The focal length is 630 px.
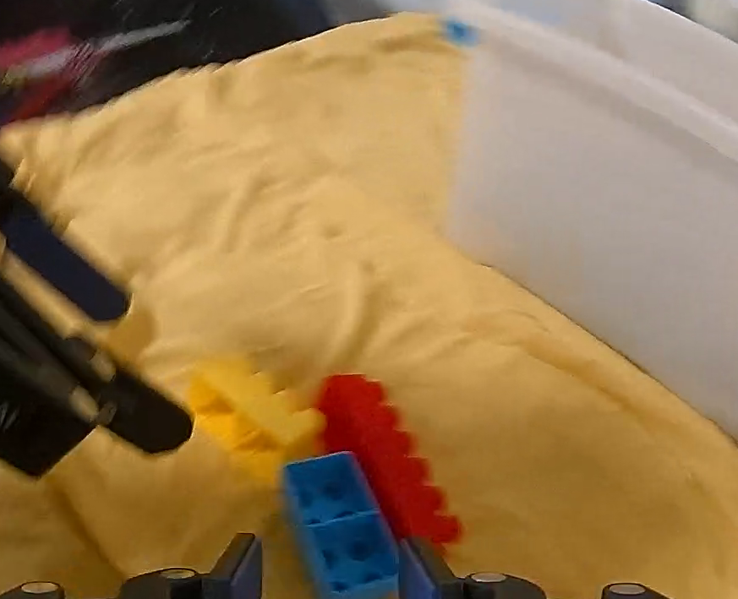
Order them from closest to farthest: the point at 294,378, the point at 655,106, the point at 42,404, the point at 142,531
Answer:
the point at 42,404 < the point at 142,531 < the point at 655,106 < the point at 294,378

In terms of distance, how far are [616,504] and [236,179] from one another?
259 millimetres

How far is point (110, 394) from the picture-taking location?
5.68 inches

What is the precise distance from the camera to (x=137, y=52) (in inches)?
33.65

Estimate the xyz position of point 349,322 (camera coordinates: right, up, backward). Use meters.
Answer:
(-0.008, -0.010, -0.274)

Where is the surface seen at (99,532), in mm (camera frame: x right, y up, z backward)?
(-89, -75, -184)

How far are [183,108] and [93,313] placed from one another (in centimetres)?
25.1

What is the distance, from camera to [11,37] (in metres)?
0.808

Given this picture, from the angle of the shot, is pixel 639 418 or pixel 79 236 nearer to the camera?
pixel 639 418

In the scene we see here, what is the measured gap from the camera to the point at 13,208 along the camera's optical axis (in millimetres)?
169

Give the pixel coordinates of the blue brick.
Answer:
(340, 544)

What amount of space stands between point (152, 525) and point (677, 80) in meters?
0.378

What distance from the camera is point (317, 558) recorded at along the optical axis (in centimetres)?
17.5

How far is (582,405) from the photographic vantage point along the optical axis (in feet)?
0.849

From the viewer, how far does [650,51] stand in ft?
1.160

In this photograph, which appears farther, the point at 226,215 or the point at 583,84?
the point at 226,215

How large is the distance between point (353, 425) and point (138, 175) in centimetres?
21.8

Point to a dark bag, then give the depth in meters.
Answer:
(103, 3), 0.859 meters

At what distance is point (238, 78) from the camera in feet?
1.454
